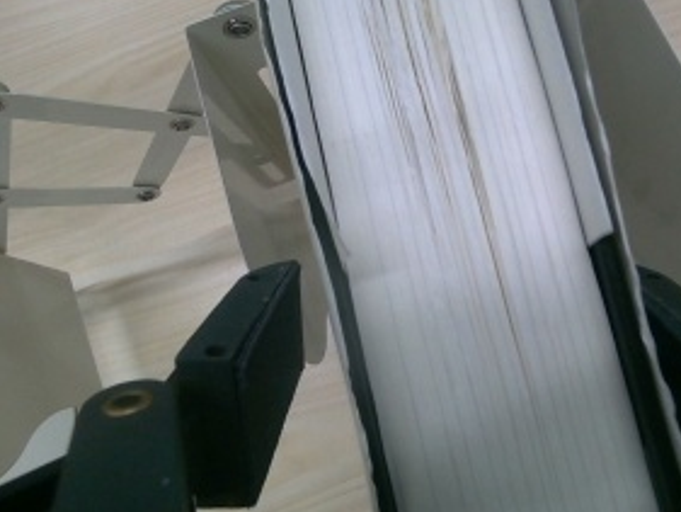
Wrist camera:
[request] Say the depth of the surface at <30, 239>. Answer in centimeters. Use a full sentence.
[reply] The range from the camera to the surface at <30, 239> is 31.9 centimeters.
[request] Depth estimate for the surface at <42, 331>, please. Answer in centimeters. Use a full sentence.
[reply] The distance between the lens and the surface at <42, 331> is 24.6 centimeters.
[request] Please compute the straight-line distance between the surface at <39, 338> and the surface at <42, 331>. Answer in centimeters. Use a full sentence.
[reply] The distance separating the surface at <39, 338> and the surface at <42, 331> is roughly 0.4 centimeters.
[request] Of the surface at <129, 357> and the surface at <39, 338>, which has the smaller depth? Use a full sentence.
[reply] The surface at <129, 357> and the surface at <39, 338> differ in depth, and the closer of them is the surface at <39, 338>.
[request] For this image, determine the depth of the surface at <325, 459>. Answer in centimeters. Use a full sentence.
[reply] The surface at <325, 459> has a depth from the camera of 27.0 centimeters.
